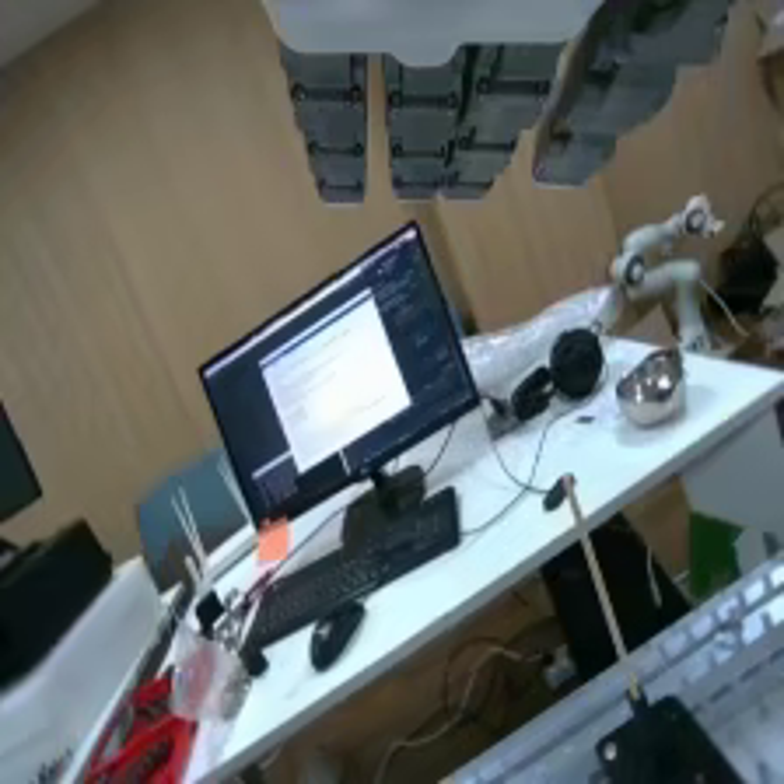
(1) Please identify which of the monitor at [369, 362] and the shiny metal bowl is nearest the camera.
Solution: Between the monitor at [369, 362] and the shiny metal bowl, the one closer to the camera is the shiny metal bowl.
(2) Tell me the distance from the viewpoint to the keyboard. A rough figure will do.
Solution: In camera coordinates, the keyboard has a depth of 88 centimetres.
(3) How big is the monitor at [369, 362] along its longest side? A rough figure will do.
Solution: The length of the monitor at [369, 362] is about 54 centimetres.
